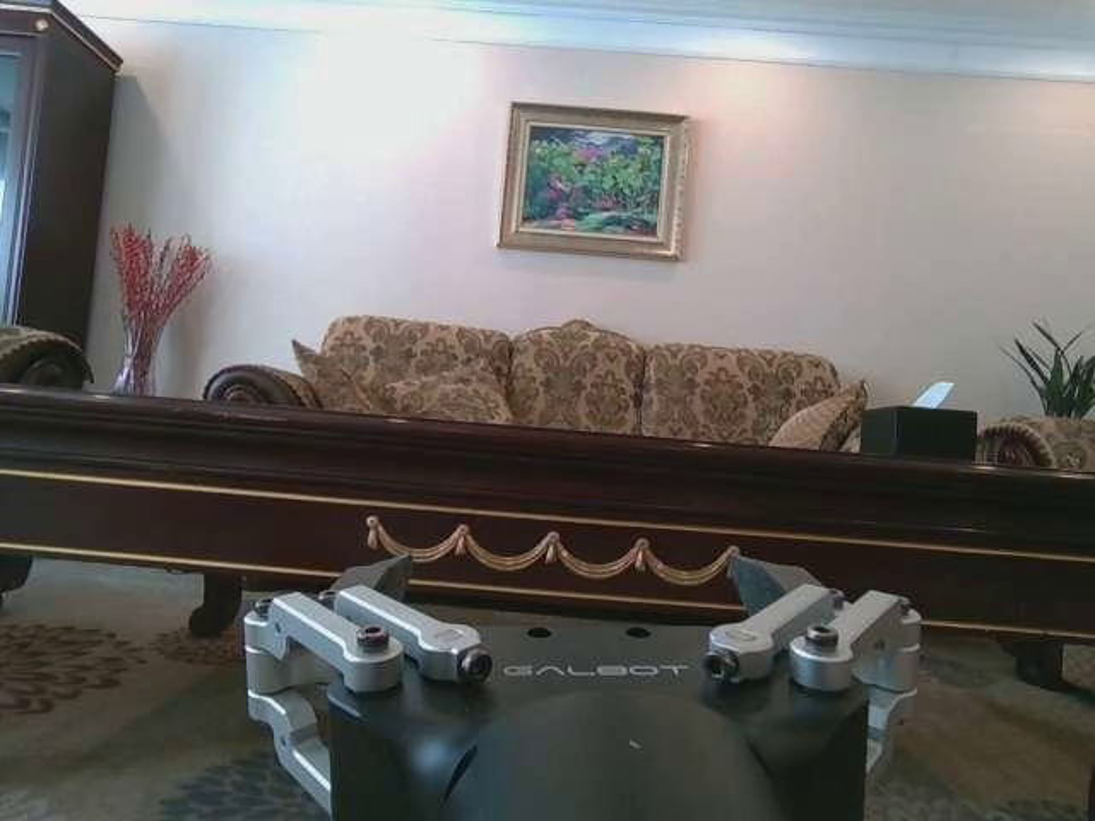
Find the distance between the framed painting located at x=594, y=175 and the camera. 9.8ft.
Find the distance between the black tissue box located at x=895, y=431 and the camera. 3.3ft.
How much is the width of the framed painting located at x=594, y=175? 2.6ft.
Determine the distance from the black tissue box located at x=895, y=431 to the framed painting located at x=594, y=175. 7.5ft.
